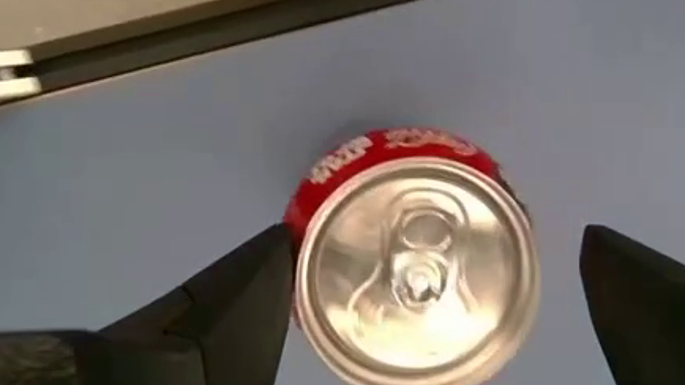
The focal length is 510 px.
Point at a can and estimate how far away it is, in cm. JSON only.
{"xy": [409, 221], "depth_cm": 10.2}
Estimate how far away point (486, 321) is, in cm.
10.3
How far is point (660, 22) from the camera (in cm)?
22.9
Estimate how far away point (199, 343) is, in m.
0.065
